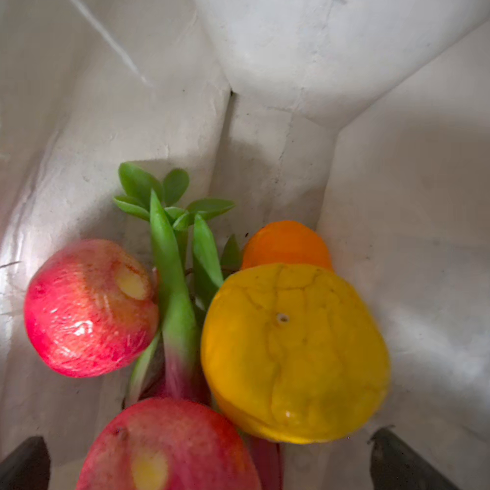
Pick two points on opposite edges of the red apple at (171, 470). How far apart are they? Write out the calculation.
Real size ≈ 5.4 cm
Edges: (81, 470), (255, 470)
Apparent size = 255 - 81 = 174 px
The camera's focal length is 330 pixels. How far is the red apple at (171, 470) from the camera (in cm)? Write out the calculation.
Distance = focal length · real size / apparent size = 330 · 5.4 / 174 = 10.2 cm
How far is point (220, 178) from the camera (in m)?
0.21
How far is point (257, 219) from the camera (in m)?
0.21
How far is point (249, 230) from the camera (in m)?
0.21
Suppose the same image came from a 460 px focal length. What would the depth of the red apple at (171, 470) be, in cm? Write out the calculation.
Distance = focal length · real size / apparent size = 460 · 5.4 / 174 = 14.3 cm
